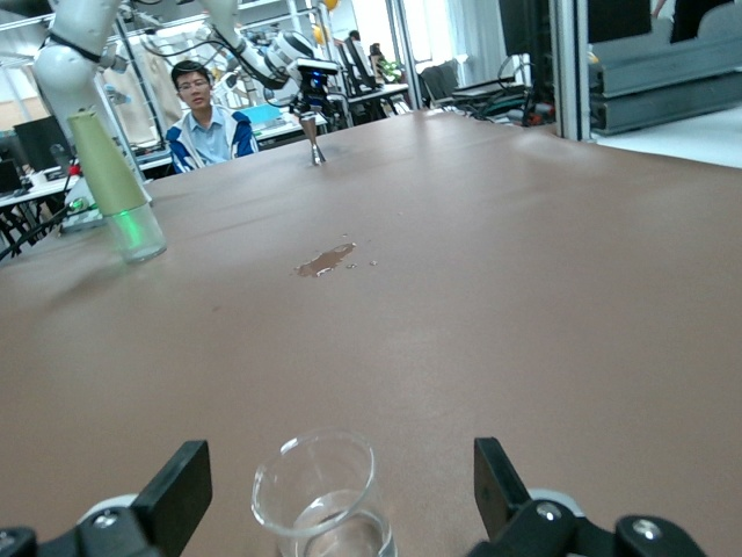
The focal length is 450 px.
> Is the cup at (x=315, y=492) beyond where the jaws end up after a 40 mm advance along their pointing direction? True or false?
true
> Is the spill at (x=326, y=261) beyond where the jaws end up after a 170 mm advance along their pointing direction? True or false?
true
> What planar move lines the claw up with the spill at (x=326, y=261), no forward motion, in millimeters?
left by 42 / up by 38
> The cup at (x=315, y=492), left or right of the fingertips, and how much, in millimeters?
left by 19
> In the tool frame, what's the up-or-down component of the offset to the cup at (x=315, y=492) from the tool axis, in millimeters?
down by 62
